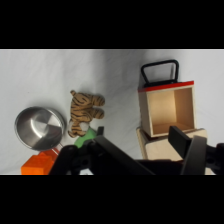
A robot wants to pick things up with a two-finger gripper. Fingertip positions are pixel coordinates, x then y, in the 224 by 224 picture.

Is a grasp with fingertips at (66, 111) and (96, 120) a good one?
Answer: Yes

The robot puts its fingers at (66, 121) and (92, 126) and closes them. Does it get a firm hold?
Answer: Yes

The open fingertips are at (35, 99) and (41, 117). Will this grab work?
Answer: Yes

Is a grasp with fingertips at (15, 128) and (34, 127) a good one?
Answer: Yes

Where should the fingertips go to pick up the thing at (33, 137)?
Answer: [[17, 108], [34, 126]]

